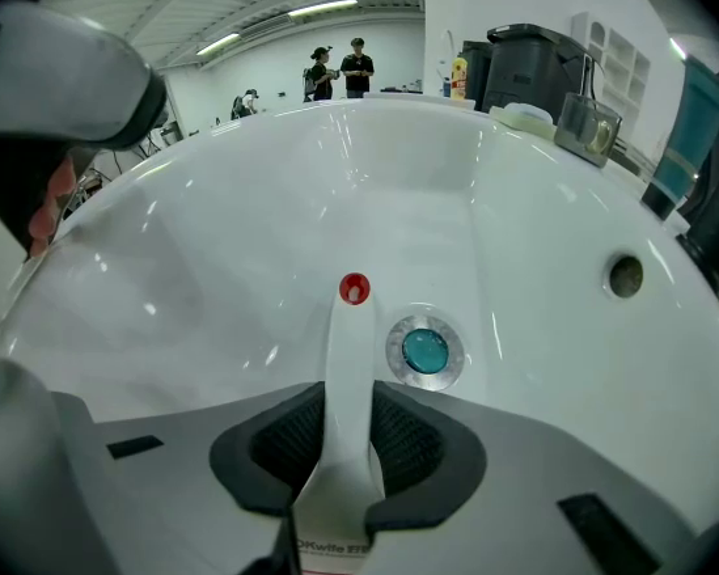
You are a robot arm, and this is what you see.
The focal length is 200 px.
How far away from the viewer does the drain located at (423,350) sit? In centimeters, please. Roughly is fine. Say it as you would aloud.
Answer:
fourteen centimetres
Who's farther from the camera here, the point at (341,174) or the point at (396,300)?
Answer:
the point at (341,174)
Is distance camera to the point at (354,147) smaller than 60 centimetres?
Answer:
yes
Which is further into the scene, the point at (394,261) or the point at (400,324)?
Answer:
the point at (394,261)
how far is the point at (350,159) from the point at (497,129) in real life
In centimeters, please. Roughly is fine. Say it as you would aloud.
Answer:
nineteen centimetres
